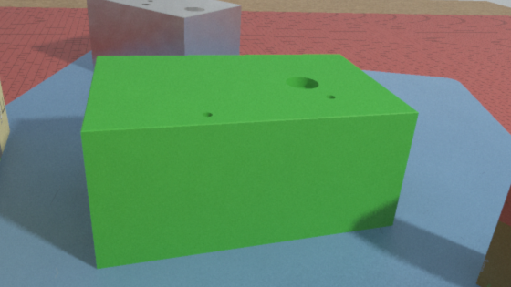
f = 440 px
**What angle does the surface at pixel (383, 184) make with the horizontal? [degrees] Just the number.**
90

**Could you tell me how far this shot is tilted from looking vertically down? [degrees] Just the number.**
62

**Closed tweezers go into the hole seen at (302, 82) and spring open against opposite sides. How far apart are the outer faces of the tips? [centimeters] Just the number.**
2.0

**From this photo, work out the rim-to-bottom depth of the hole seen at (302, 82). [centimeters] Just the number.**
0.6

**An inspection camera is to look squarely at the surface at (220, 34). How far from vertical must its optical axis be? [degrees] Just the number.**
90

